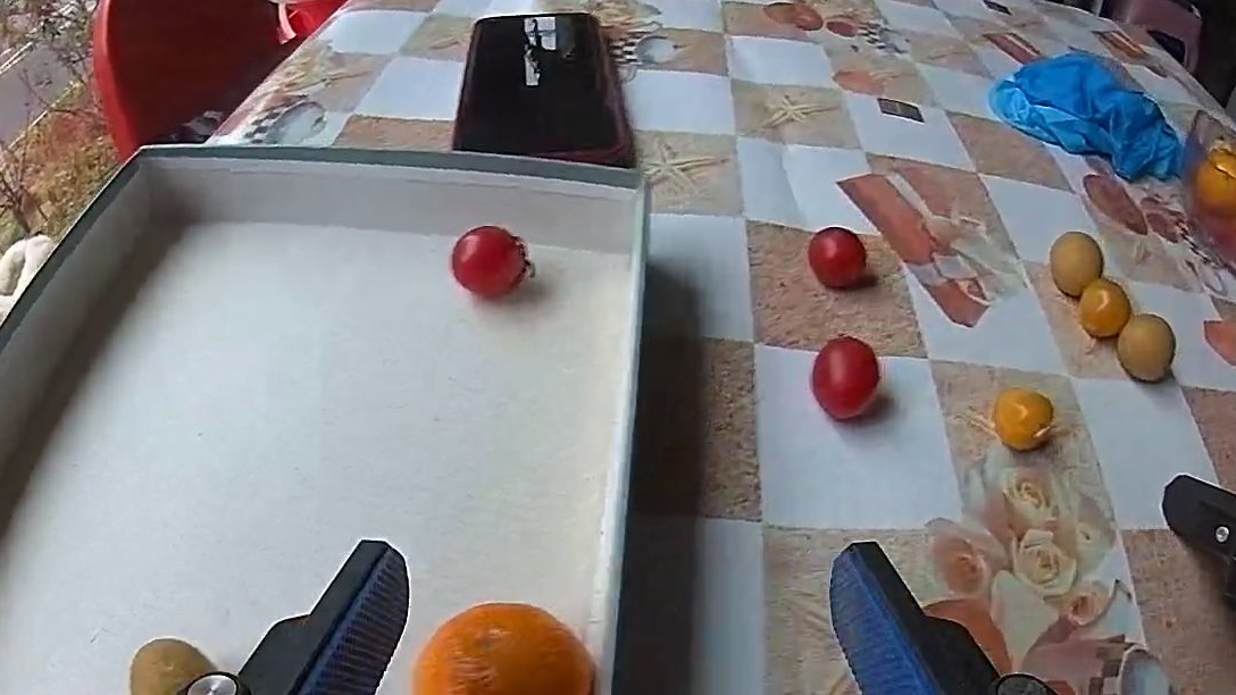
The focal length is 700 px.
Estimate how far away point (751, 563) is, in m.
0.179
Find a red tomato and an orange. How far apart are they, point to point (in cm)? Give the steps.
Red tomato: pixel (490, 261), depth ≈ 22.5 cm
Orange: pixel (504, 687), depth ≈ 12.2 cm
Offset in the image plane ≈ 9.8 cm
Depth offset = 22.5 - 12.2 = 10.3 cm
Distance = sqrt(offset in the image plane^2 + depth offset^2) = sqrt(9.8^2 + 10.3^2) = 14.2 cm
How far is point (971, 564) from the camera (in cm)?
17.9
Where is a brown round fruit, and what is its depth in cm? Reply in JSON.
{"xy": [169, 670], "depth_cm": 11.9}
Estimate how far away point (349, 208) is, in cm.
24.9
